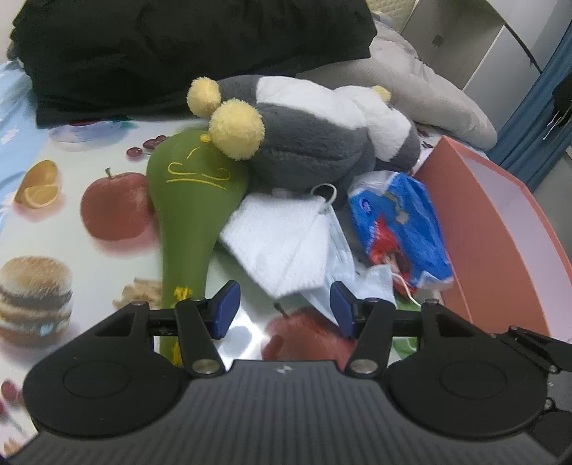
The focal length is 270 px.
**What's the distance between the surface at (90, 309) and the surface at (506, 292)?**
Approximately 15 inches.

**What's the distance between the surface at (342, 450) and the surface at (113, 241)?**
Approximately 9 inches.

**What's the distance between the surface at (472, 53) and the surface at (199, 76)?**
Approximately 78 inches.

**Checking: how far is the surface at (113, 241) from my camera right now?**
I'd say 8 inches.

